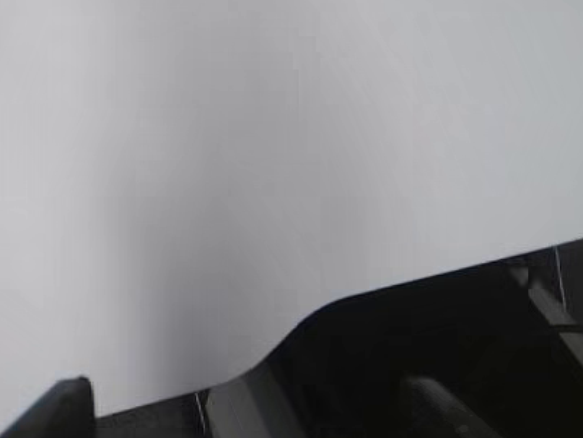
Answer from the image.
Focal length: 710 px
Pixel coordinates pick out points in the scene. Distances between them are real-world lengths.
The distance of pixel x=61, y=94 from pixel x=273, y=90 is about eighty-six millimetres.
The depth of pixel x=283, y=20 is two hundred ninety-four millimetres.
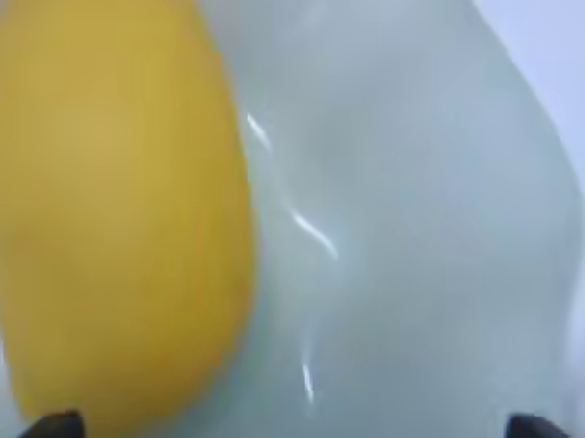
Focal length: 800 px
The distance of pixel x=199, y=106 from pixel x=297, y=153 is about fifty-three millimetres.
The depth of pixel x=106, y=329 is one hundred sixty-four millimetres.
